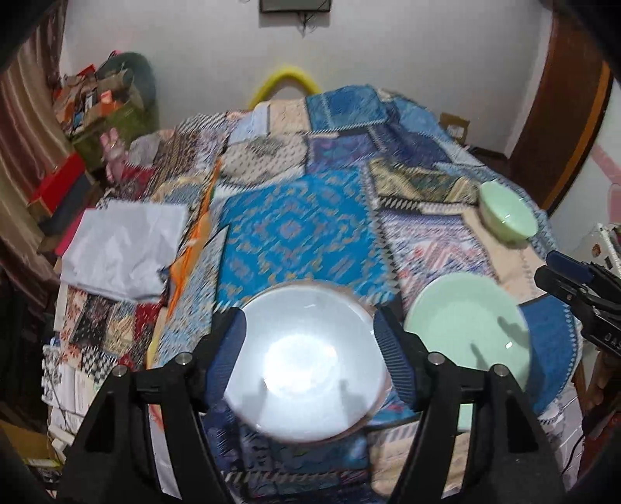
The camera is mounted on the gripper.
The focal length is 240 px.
Along the camera's viewing axis, the surface at [410, 145] is fifty-five centimetres out.
The surface at [360, 389] and the surface at [236, 106] differ in depth, and the closer of them is the surface at [360, 389].
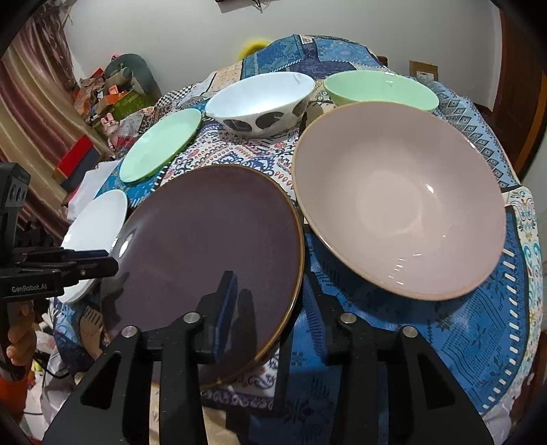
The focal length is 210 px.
Along the camera's viewing axis, the surface at [89, 280] is eighteen centimetres out.
The surface at [121, 211] and the surface at [333, 270] differ in depth, and the closer of them is the surface at [333, 270].
